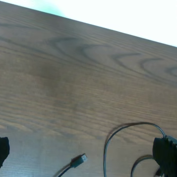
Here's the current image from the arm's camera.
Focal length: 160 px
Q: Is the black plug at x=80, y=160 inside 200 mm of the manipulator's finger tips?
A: nope
